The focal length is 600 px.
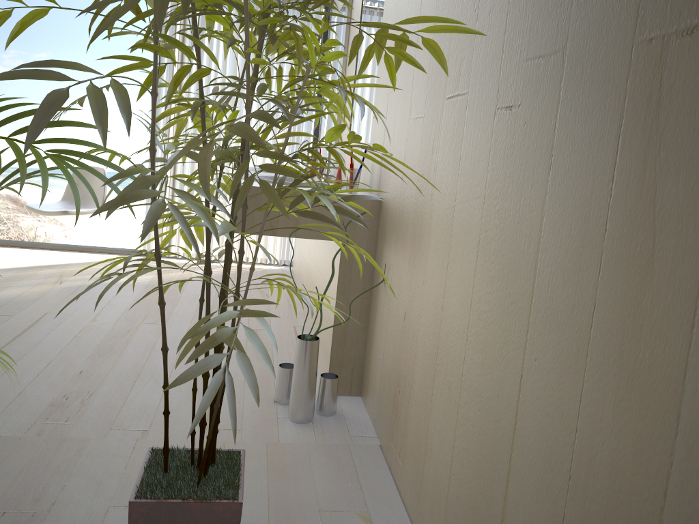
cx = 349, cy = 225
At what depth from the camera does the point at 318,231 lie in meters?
1.16

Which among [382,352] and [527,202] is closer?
[527,202]

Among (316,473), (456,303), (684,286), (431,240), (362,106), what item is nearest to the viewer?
(684,286)

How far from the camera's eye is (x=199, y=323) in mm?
996

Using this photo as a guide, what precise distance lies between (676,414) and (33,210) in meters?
4.10

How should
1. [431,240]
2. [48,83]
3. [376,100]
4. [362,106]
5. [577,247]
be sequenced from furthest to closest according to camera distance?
[48,83] > [376,100] > [431,240] > [362,106] > [577,247]

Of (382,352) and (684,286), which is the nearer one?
(684,286)

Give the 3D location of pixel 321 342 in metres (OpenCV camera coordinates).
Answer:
(-0.12, 0.50, 2.59)

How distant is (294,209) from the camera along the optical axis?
2.21 meters

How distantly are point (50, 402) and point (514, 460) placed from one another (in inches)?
64.3

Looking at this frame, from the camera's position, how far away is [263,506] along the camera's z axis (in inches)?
61.1

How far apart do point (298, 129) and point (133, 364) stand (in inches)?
103

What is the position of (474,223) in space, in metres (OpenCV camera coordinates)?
(0.27, 0.00, 1.29)

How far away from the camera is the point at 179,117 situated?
3.55 ft

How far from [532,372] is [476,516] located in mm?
366

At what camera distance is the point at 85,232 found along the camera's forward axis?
1423 centimetres

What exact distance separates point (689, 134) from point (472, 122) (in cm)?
71

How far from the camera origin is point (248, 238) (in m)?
4.67

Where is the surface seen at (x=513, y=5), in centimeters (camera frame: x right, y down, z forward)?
(32, -43, 118)

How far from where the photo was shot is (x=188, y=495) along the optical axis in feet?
3.61

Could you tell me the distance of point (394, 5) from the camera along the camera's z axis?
2.32 m

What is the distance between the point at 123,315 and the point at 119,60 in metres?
12.4
